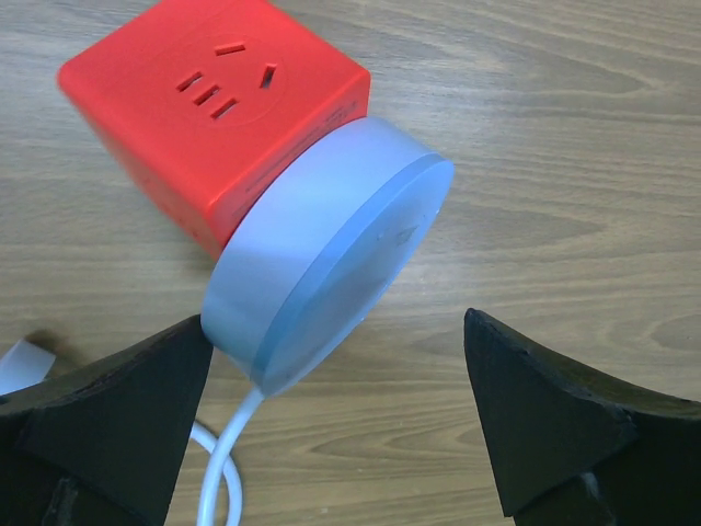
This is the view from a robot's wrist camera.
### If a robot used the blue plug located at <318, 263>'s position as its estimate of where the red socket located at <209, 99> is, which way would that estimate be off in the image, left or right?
Right.

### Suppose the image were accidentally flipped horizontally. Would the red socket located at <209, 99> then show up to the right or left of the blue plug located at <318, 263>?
Right.

